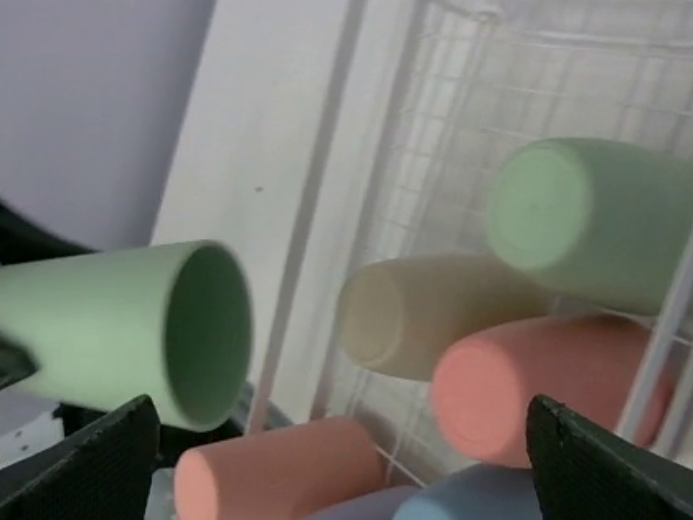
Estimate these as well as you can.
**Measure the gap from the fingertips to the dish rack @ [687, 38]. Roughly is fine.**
0.33 metres

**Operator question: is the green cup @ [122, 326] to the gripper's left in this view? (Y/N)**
Y

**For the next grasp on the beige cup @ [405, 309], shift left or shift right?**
right

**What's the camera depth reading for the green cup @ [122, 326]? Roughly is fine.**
0.26 metres

